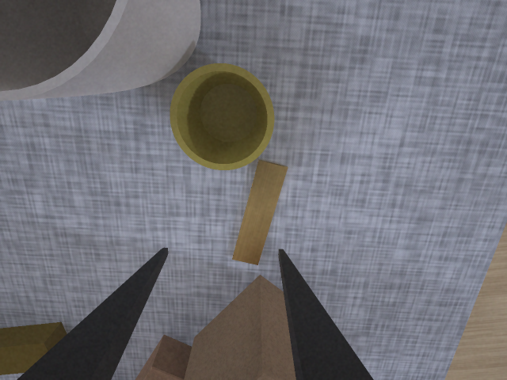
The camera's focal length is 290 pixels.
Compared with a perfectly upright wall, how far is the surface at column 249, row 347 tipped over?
0 degrees

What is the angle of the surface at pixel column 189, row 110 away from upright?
10 degrees

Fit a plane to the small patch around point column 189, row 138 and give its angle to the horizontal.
87 degrees

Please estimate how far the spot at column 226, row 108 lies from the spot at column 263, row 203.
69 mm

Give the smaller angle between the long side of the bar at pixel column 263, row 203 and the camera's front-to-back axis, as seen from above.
13 degrees

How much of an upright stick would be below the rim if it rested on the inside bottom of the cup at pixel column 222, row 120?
36 mm

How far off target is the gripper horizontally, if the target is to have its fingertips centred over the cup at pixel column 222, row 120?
69 mm

